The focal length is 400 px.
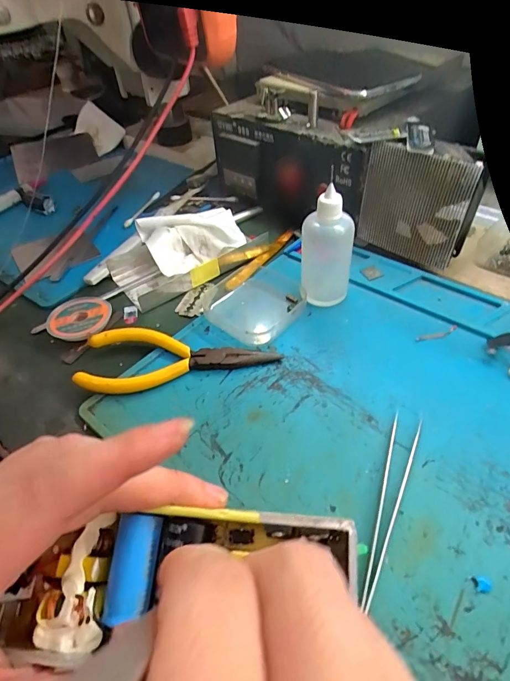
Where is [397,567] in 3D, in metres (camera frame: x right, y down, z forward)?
(0.063, 0.100, 0.177)

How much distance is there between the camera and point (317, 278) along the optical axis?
28.8 cm

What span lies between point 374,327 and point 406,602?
164mm

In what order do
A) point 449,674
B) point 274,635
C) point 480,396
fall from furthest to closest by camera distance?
1. point 480,396
2. point 449,674
3. point 274,635

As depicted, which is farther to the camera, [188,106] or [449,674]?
[188,106]

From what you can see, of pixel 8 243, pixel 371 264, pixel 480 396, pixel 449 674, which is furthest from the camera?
pixel 8 243

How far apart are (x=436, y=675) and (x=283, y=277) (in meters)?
0.248

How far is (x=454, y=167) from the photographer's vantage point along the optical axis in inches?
10.47

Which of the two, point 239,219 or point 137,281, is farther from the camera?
point 239,219

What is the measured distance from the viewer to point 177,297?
322 millimetres

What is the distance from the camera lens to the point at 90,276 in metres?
0.329

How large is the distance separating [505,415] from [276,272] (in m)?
0.188

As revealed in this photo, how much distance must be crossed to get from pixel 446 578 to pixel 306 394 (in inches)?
4.45

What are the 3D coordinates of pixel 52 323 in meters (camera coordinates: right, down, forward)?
(-0.148, -0.013, 0.294)

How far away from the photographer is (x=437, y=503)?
0.195 metres

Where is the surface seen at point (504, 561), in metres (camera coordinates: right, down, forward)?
(0.109, 0.097, 0.176)

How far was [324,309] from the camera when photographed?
0.977ft

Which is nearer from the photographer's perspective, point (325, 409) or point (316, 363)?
point (325, 409)

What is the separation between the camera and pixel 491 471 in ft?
0.671

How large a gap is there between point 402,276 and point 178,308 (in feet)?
0.578

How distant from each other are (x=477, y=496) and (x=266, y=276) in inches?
8.18

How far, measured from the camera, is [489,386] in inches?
9.50

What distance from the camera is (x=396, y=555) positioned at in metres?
0.180
